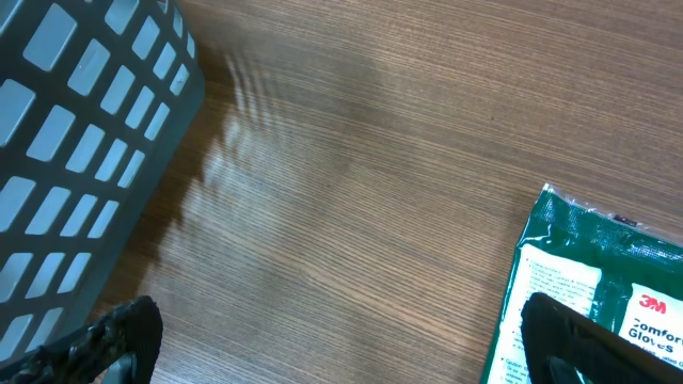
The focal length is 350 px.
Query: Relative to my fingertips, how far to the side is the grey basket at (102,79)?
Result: left 0.126 m
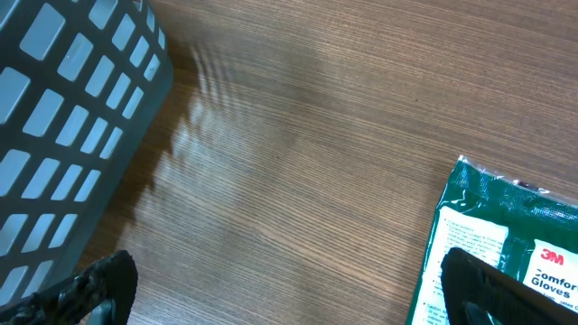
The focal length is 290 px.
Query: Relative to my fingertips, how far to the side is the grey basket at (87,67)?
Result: left 0.126 m
